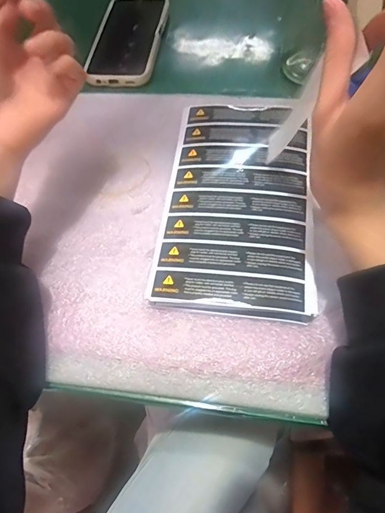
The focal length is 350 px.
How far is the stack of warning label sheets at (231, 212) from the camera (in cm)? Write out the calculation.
Edge pixels: (231, 106), (231, 315)
Real span ≈ 19.1 cm
Span in the image = 315 - 106 = 209 px
Distance from the camera = focal length × real span / span in the image = 350 × 19.1 / 209 = 32.0 cm
